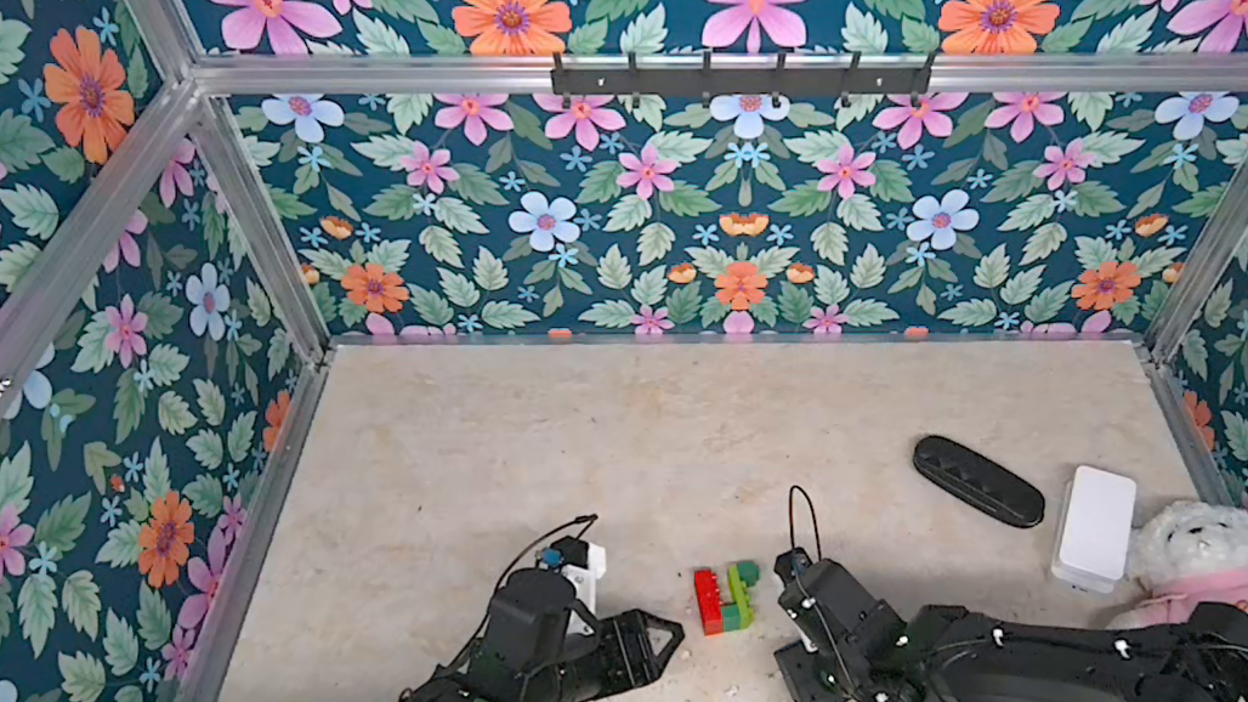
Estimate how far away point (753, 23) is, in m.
0.922
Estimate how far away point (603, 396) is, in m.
1.169
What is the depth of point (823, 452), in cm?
110.4
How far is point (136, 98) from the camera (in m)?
0.893
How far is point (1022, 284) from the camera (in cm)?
119.8
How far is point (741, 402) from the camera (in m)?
1.161
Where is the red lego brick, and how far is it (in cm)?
(708, 595), 95.5 cm
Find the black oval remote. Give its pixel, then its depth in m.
(957, 471), 1.045 m
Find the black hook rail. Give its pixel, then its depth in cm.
(634, 81), 93.7 cm
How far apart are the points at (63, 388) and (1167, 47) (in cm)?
113.9
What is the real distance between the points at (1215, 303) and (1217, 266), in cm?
4.7
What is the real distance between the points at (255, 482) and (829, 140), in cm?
82.8
